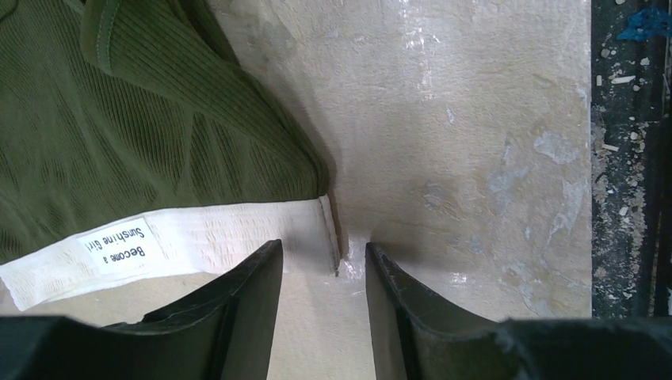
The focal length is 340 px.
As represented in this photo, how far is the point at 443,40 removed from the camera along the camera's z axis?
11.6 cm

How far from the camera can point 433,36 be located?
11.6cm

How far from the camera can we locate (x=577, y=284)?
0.419ft

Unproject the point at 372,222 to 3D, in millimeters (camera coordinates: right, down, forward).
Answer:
(14, 14, 149)

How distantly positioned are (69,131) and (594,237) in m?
0.262

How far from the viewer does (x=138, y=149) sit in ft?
0.565

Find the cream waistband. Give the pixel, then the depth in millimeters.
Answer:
(198, 245), 187 millimeters

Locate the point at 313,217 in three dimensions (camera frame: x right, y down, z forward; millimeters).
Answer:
(-12, 12, 154)

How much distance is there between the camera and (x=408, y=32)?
11.9 cm

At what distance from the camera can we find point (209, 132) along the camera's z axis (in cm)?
15.6

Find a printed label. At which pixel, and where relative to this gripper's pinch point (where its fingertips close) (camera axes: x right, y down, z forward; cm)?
[115, 245], offset (-13.3, 0.9, 6.3)

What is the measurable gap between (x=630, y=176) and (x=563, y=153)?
0.022 meters

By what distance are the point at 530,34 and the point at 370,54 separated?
5.2 centimetres

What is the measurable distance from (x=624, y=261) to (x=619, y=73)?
0.065 metres

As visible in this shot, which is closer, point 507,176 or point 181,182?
point 507,176

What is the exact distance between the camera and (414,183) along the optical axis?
13.6 cm

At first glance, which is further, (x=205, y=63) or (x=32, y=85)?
(x=32, y=85)

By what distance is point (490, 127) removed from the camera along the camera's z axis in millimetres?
120

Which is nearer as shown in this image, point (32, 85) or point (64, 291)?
point (32, 85)
